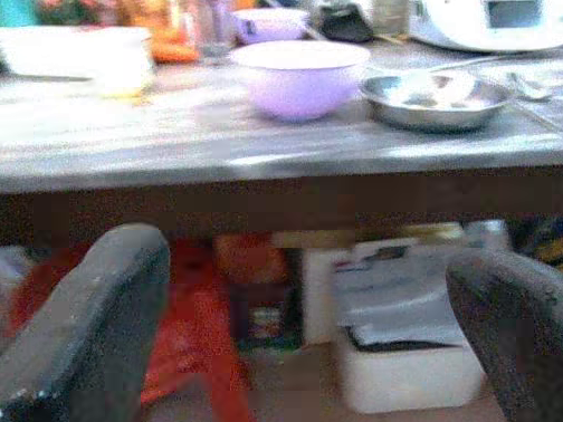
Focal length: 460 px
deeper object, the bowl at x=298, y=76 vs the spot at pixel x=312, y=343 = the spot at pixel x=312, y=343
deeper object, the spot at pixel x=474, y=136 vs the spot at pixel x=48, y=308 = the spot at pixel x=474, y=136
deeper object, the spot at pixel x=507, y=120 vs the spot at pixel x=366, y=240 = the spot at pixel x=366, y=240
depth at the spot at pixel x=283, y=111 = 47.4 cm
